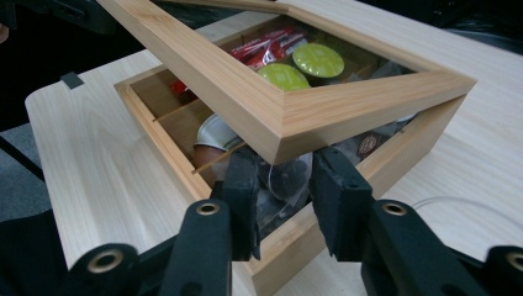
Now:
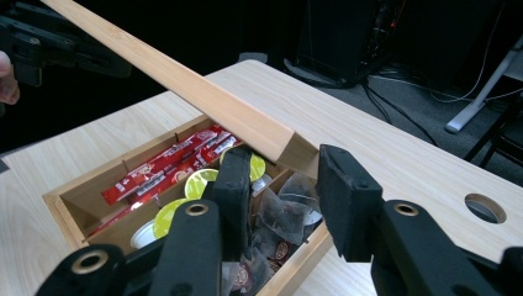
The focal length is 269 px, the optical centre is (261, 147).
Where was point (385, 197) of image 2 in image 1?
[486, 118]
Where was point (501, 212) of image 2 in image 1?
out of view
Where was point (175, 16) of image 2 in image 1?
out of view
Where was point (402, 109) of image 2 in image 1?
hidden
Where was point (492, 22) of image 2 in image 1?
out of view
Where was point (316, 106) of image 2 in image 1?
[393, 29]
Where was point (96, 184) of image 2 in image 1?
[163, 80]
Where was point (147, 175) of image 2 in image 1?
hidden
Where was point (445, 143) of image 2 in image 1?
out of view
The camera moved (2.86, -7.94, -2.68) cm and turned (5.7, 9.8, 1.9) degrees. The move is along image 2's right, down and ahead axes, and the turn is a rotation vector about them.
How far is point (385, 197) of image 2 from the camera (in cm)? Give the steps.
Match in image 1: (486, 118)
Lens distortion: small
With the camera's turn undone = (486, 118) rotated by (-5.7, -9.8, -1.9) degrees = (415, 141)
Shift in y = 141 − 197 = -56 px
Pixels from centre = 141 − 147 = -6 px
Depth = (focal length × move down − pixels from centre × move ahead) ÷ shift = (269 × (-7.94) − (-6) × (-2.68)) ÷ (-56) = (-2135.86 − 16.08) ÷ (-56) = -2151.94 ÷ (-56) = 38.4 cm
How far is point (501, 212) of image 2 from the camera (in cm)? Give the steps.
Match in image 1: out of view, so can't triangulate
Estimated depth ≈ 37.2 cm
